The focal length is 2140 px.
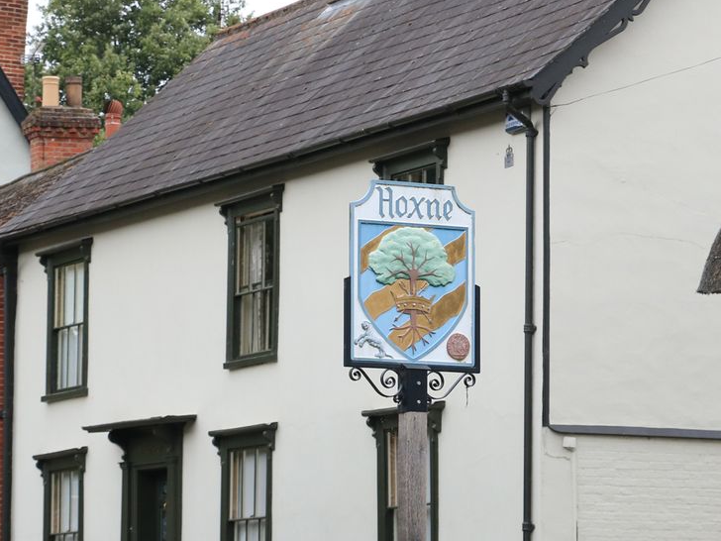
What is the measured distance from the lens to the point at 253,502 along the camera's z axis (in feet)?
82.1

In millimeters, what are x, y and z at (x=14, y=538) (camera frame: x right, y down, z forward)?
(-4816, 3731, 29935)

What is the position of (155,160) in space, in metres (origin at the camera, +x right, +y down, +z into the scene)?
(-2.69, -1.46, 28.30)

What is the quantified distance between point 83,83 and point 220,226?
28527 mm

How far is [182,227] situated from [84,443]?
359 cm

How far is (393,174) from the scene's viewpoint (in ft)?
75.2

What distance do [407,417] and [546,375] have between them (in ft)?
22.9

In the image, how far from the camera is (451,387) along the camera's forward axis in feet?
68.7

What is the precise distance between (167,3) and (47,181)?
80.2 feet

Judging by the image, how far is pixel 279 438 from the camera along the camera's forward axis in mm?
24480

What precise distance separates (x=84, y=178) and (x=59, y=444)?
3708 millimetres

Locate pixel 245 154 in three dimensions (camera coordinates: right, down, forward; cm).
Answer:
(-138, -139, 2558)

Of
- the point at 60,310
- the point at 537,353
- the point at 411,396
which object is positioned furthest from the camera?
the point at 60,310

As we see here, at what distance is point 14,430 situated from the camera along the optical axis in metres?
30.3

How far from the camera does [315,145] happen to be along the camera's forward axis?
2373cm

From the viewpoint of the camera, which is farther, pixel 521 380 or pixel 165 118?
pixel 165 118

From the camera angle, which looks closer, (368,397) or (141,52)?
(368,397)

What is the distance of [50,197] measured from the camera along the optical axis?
3007 cm

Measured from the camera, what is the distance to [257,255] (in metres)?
25.3

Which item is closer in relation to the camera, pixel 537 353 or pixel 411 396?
pixel 411 396

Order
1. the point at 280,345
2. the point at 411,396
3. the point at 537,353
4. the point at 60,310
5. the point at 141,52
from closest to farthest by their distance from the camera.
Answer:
the point at 411,396
the point at 537,353
the point at 280,345
the point at 60,310
the point at 141,52

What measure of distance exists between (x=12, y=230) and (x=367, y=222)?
16243 mm

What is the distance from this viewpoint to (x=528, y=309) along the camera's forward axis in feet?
67.8
